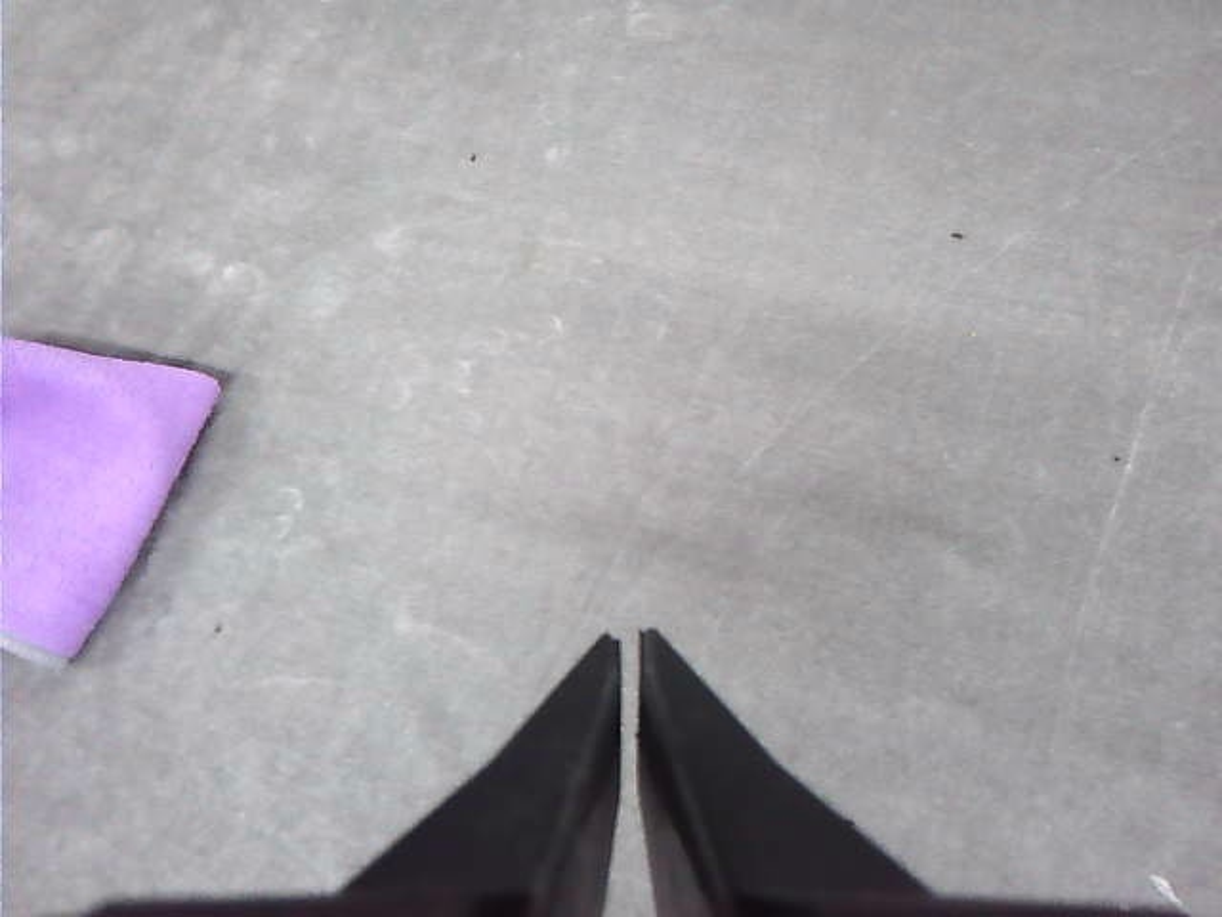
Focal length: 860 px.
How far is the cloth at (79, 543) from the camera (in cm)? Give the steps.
Actual span ≈ 11.8 cm
Opposite edges: (60, 658), (112, 358)
Apparent span = √((112 - 60)² + (658 - 358)²) = 304 px
Distance = focal length · actual span / apparent span = 860 · 11.8 / 304 = 33.4 cm
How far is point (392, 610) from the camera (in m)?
0.341
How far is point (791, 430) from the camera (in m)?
0.353
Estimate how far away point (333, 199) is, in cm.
41.4
